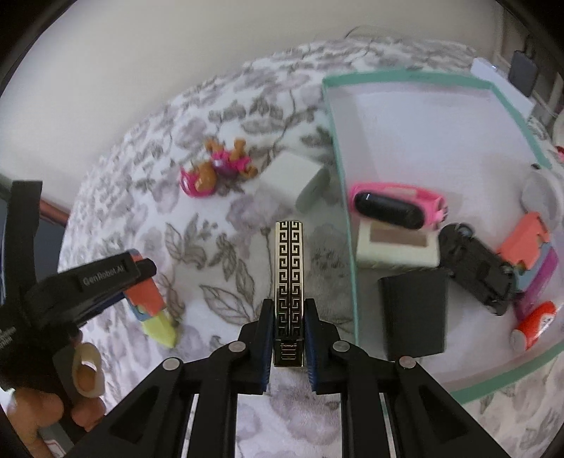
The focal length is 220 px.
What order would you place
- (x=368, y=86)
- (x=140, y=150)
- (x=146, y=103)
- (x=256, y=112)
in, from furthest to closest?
1. (x=146, y=103)
2. (x=140, y=150)
3. (x=256, y=112)
4. (x=368, y=86)

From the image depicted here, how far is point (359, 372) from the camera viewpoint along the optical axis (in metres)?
0.061

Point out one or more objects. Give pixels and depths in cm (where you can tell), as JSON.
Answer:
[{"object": "shallow teal-rimmed box", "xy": [347, 218], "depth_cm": 13.3}, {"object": "black toy car", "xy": [476, 268]}, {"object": "white charger block", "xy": [300, 180], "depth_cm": 15.7}, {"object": "black screen", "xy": [391, 208], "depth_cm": 11.1}, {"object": "black cup", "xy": [416, 314], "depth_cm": 10.2}]

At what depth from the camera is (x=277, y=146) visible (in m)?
0.209

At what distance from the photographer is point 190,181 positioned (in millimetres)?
195

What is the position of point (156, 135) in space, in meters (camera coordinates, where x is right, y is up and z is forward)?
(-0.257, 0.225, 0.333)

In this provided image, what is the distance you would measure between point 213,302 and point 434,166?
0.761 ft

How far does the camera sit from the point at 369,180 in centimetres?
16.3

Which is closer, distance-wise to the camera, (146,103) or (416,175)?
(416,175)

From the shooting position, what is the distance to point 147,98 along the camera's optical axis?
0.373 meters

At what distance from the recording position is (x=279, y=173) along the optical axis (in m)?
0.166

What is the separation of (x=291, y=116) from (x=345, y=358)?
0.243 m

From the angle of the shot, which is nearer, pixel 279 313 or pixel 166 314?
pixel 279 313

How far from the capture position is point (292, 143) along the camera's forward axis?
0.204m

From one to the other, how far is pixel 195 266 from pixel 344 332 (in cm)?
15.0

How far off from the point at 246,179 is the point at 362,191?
0.130 meters

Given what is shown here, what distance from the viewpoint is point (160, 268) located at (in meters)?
0.222

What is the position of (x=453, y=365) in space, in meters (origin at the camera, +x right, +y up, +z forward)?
(0.121, -0.084, 0.104)
